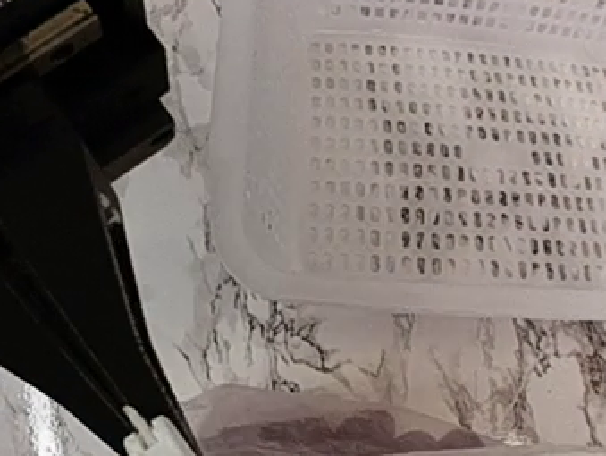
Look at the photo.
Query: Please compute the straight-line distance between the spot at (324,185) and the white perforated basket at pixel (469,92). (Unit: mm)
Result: 131 millimetres
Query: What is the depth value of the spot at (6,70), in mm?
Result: 108 millimetres
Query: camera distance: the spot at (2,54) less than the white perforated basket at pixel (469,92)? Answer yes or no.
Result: yes
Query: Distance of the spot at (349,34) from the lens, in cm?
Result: 43.5 centimetres
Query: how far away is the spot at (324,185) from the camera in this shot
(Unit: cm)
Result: 38.9 centimetres
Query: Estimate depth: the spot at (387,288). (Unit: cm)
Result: 26.2 centimetres
